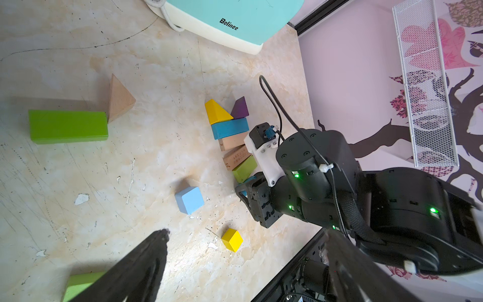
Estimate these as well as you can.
Query: A rope from the camera is just long enough to reach the yellow cube at 232,239. Would it reach the green bar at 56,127 too?
Result: yes
Query: In a Cartesian frame with y pointing up over the image, would subtracting the y of the light blue block at 190,201 from the y of the green bar give a negative or positive number?
Result: positive
Query: Suppose you tipped the photo onto its side so its top edge faced right. Which of the yellow cube at 232,239 or the green bar would sit nearer the right edge?
Result: the green bar
Query: In the camera's image, would moving the yellow cube at 232,239 straight to the left head it toward the green bar?
Result: yes
Query: Tap the green bar on its left side, camera view. Does the green bar end up closer or farther, relative to the yellow cube at 232,239?
Result: closer
Query: If the camera's near clipping plane were pushed steadily outward, which of the green bar or the yellow cube at 232,239 would get clipped first?
Result: the green bar
